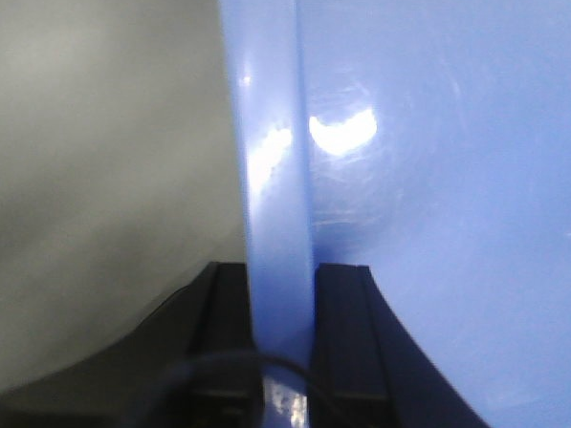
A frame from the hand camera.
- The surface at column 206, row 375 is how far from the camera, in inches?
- 3.0 inches from the camera.
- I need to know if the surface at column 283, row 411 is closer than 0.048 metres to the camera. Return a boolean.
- False
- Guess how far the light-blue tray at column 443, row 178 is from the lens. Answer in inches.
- Depth: 6.4 inches.
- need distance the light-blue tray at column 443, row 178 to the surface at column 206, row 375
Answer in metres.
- I'd say 0.116 metres.
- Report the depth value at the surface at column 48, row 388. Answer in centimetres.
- Depth: 6.2 centimetres.
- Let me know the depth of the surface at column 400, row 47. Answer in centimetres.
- Looks like 15.3 centimetres.
